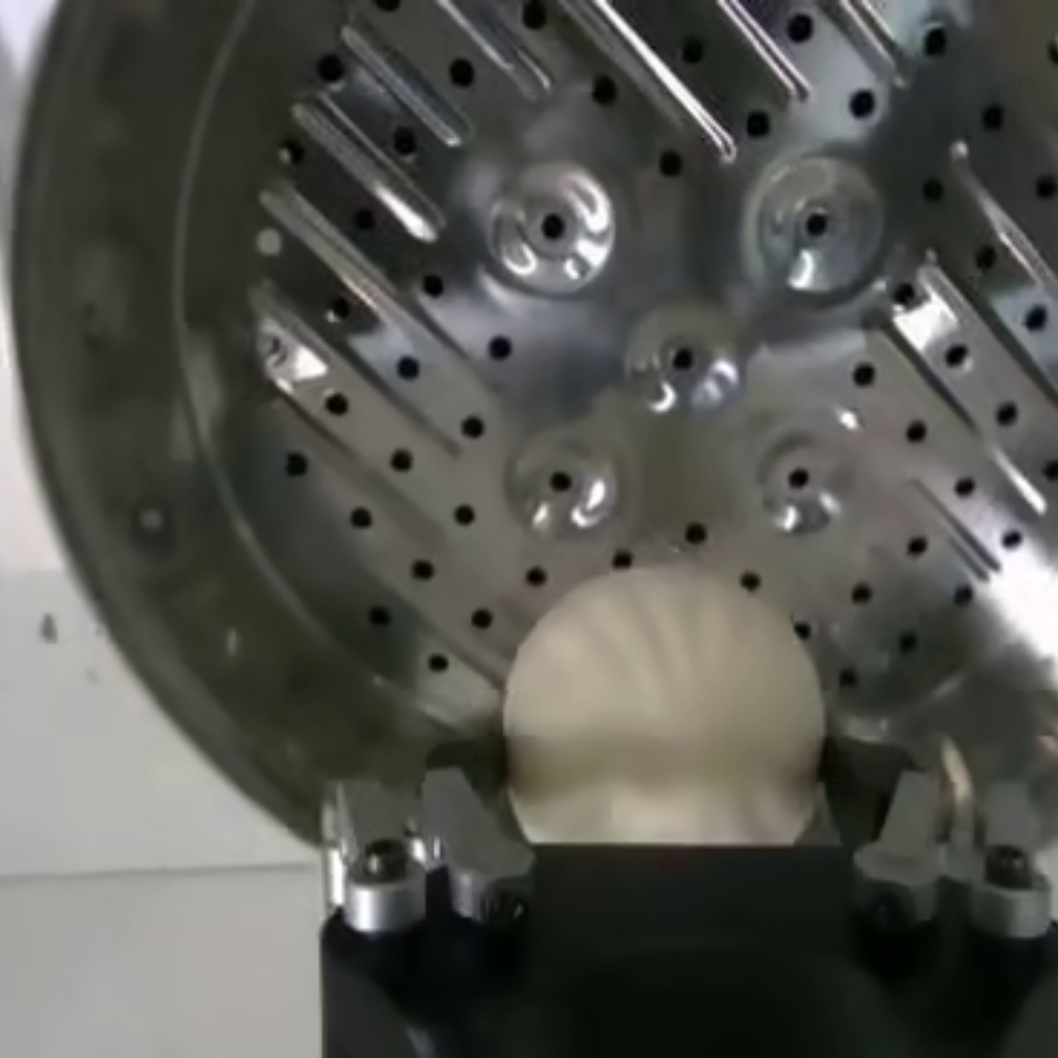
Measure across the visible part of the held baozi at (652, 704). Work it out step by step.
Real size ~ 7.7 cm
Edges: (504, 704), (823, 704)
Size in the image = 823 - 504 = 319 px
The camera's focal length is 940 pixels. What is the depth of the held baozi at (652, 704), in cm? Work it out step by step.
Depth = focal length * real size / size in the image = 940 * 7.7 / 319 = 22.7 cm
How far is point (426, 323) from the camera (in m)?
0.266
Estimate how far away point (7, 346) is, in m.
0.193
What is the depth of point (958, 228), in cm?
25.9
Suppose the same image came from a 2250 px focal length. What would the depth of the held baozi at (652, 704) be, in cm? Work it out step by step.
Depth = focal length * real size / size in the image = 2250 * 7.7 / 319 = 54.3 cm
